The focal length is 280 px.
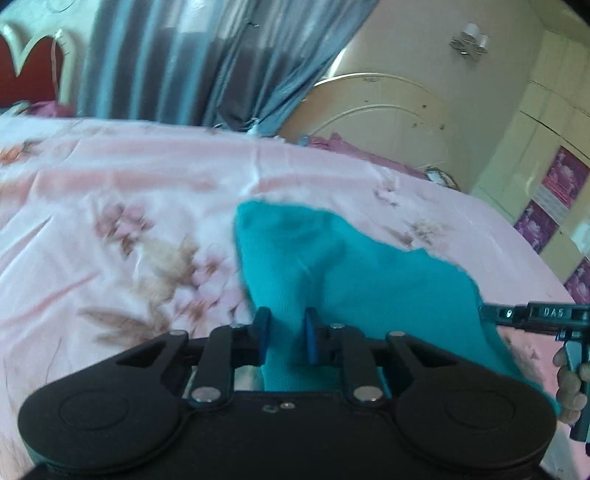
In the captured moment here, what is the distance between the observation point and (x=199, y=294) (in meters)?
0.177

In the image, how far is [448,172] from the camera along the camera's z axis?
6.527 feet

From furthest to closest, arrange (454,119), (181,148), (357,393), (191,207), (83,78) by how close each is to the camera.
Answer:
(454,119) → (83,78) → (181,148) → (191,207) → (357,393)

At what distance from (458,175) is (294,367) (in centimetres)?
254.7

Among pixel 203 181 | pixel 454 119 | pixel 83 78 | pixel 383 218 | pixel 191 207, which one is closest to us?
pixel 191 207

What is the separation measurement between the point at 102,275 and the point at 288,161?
0.302 metres

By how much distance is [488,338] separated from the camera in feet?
0.663

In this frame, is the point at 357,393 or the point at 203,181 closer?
the point at 357,393

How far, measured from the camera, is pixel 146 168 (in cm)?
25.3

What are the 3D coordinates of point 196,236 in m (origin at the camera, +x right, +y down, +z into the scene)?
(-0.075, -0.011, 0.215)

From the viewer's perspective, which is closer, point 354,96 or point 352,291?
point 352,291

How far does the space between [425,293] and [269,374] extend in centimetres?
16.1

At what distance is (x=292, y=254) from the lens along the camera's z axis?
205 millimetres

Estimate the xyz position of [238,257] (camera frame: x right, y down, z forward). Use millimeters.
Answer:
(-40, 5, 214)

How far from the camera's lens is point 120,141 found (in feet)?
0.889

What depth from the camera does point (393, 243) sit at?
1.083 feet

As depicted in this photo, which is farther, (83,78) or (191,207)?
(83,78)

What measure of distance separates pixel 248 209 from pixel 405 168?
185.8 cm

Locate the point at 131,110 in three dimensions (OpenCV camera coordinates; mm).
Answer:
(-794, -707, 1093)

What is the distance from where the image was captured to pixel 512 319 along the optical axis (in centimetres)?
20.6

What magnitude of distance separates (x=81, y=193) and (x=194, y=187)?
11.7 cm

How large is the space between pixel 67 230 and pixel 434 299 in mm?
312

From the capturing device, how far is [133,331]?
0.453ft
